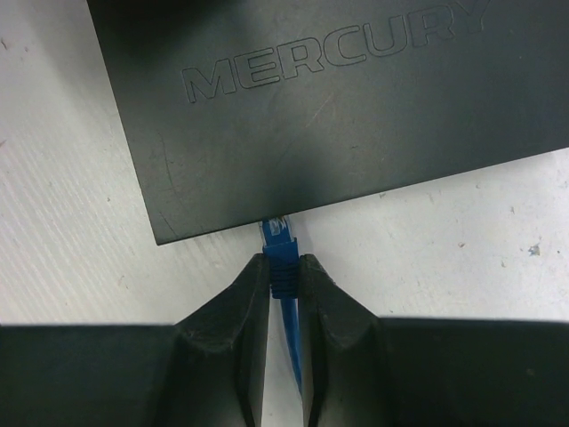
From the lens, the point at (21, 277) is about 17 cm away.
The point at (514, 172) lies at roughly 16 cm from the camera.
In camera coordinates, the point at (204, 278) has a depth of 16 cm.
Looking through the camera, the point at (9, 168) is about 16 cm away.
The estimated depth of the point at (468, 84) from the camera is 13 cm.
